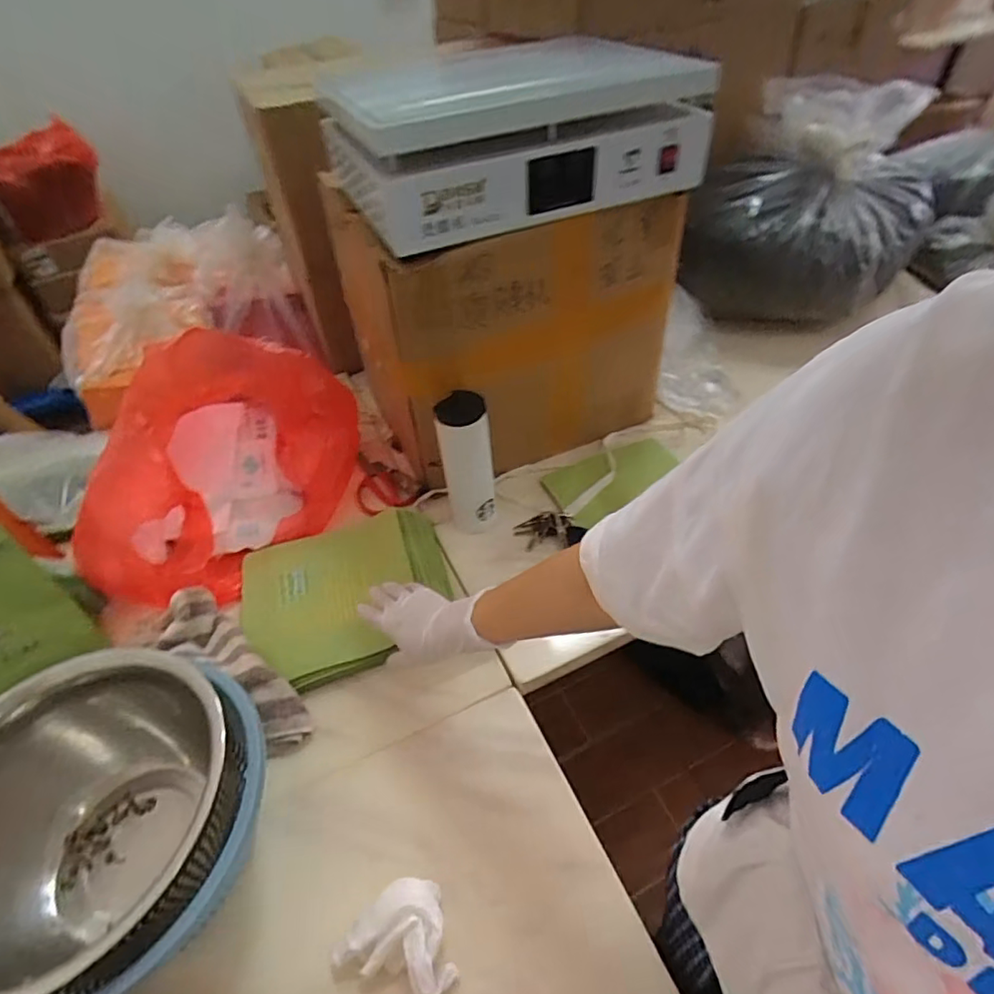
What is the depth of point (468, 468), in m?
0.781
